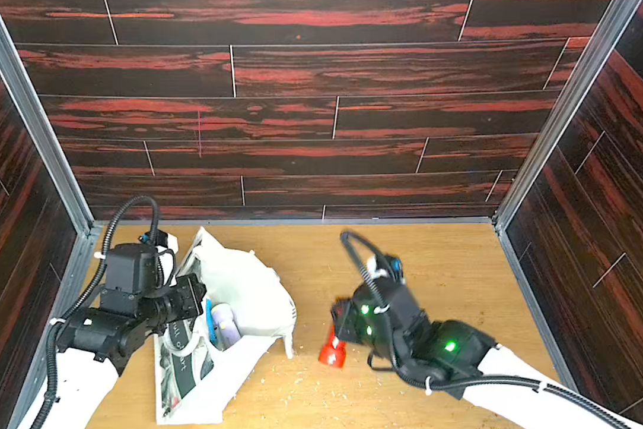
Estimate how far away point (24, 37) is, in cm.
85.9
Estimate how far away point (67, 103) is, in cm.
97.8
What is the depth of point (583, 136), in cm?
92.1
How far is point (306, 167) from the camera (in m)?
1.099
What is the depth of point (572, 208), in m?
0.968
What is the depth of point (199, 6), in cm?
80.3
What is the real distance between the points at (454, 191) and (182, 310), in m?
0.856
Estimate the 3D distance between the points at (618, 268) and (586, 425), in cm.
55.0
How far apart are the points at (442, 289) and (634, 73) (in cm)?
55.5
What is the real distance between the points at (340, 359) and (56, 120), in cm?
82.8
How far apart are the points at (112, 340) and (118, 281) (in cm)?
8.3
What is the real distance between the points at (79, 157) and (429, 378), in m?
0.966
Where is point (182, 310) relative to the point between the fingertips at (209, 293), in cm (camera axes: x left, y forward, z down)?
2.4, -10.5, 1.9
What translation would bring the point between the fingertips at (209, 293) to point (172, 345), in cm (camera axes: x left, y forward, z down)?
7.7, 5.5, 10.2
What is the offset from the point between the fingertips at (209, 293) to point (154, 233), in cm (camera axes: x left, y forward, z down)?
6.4, -11.7, -9.6
